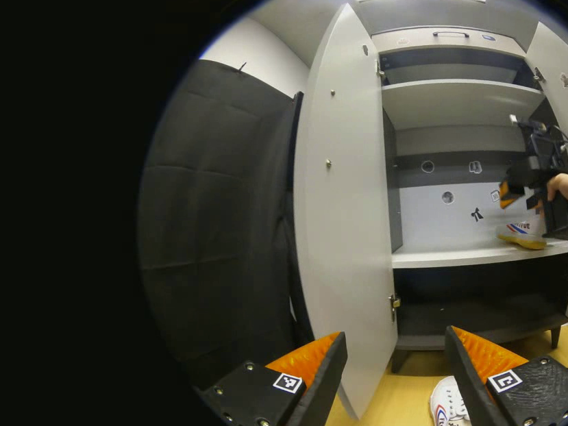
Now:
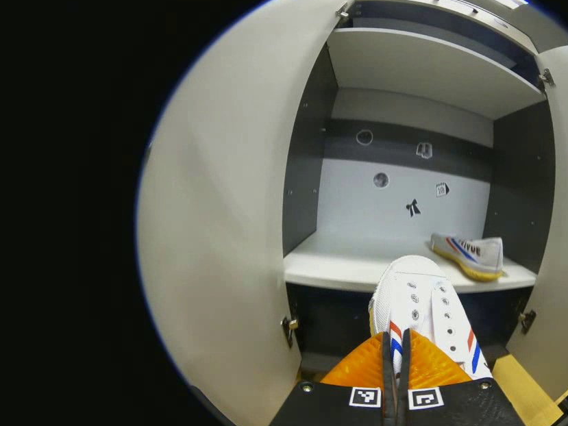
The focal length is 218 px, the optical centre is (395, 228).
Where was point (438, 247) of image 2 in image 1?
[501, 234]
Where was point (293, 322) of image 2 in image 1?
[397, 301]
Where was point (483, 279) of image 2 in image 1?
[535, 247]
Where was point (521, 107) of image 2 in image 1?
[533, 110]
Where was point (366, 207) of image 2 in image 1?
[441, 219]
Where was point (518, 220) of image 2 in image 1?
hidden
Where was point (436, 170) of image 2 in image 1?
[487, 181]
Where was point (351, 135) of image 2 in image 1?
[417, 166]
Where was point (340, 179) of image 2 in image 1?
[416, 202]
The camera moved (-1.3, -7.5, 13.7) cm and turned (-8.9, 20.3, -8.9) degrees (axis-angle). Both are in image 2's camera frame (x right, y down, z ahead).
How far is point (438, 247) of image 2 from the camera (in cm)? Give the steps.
Same point in image 1: (501, 234)
Lens distortion: too large to triangulate
Depth ~ 41.3 cm
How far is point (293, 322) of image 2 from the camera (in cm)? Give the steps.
Same point in image 1: (397, 301)
Lens distortion: too large to triangulate
Depth ~ 28.6 cm
